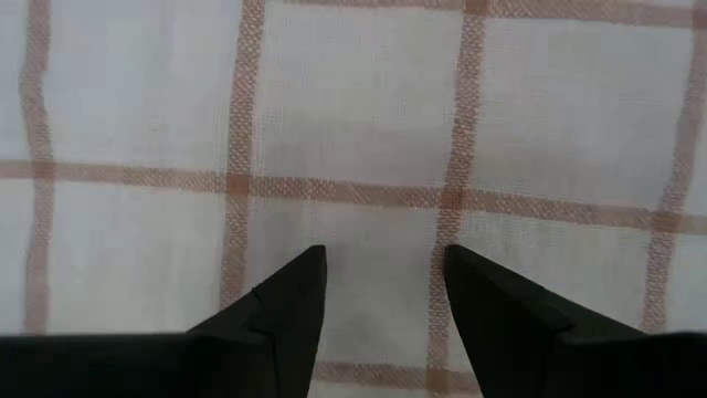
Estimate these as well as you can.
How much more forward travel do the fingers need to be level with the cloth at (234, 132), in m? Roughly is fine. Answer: 0.02 m
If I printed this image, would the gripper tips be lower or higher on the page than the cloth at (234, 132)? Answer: lower
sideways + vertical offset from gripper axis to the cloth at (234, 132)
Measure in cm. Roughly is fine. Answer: left: 5 cm and up: 4 cm
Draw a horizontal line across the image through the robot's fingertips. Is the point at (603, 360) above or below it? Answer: below
